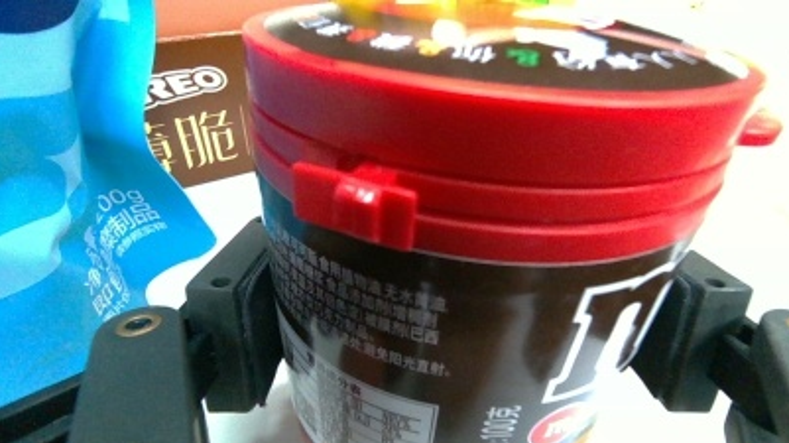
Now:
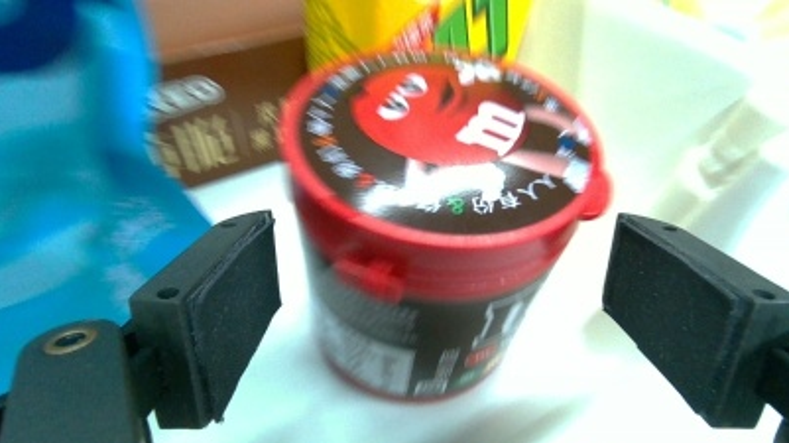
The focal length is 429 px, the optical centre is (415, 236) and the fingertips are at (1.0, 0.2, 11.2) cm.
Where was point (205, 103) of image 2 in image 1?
[204, 89]
